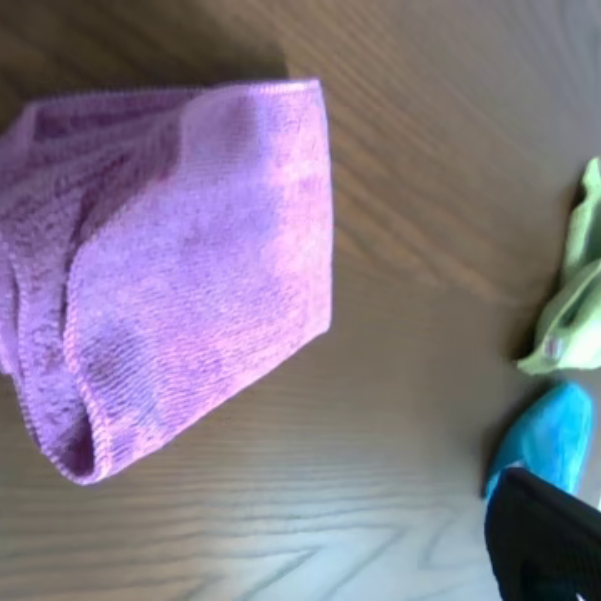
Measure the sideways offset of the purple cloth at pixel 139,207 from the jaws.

About 1.0 in to the left, I think.

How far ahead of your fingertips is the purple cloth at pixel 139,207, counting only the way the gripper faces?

Approximately 3.2 in.

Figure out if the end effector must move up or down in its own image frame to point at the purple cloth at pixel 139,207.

Go up.

